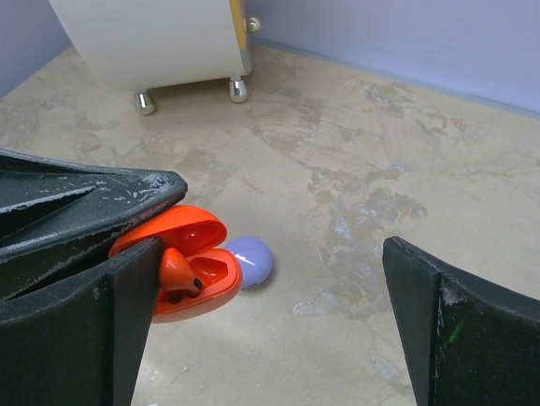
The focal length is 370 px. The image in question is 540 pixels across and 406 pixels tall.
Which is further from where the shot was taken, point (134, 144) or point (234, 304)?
point (134, 144)

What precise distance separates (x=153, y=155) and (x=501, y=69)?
435mm

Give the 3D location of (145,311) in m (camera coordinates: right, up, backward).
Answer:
(-0.044, -0.038, -0.128)

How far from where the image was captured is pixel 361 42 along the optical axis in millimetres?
508

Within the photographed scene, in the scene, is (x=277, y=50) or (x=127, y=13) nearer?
(x=127, y=13)

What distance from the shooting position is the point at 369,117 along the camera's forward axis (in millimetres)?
455

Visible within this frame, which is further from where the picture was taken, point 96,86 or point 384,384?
point 96,86

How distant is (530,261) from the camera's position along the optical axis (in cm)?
33.4

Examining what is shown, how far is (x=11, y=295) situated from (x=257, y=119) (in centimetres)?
38.2

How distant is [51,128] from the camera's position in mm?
497

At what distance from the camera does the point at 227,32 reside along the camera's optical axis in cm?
37.3

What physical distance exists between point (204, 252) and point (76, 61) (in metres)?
0.565

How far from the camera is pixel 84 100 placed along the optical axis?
0.525 m

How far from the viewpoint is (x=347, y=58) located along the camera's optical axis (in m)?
0.532

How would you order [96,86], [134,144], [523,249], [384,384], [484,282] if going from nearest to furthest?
[484,282]
[384,384]
[523,249]
[134,144]
[96,86]

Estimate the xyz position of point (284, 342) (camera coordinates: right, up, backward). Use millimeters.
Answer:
(13, -121, -316)

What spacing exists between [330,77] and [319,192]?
19.4 centimetres

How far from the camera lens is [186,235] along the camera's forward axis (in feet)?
0.489

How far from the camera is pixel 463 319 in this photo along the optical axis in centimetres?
8.5

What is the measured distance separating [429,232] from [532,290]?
99mm

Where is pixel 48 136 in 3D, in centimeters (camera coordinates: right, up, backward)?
(-29.6, 8.9, -49.1)

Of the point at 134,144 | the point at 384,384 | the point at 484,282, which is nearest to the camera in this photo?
the point at 484,282

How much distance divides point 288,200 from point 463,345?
1.031ft
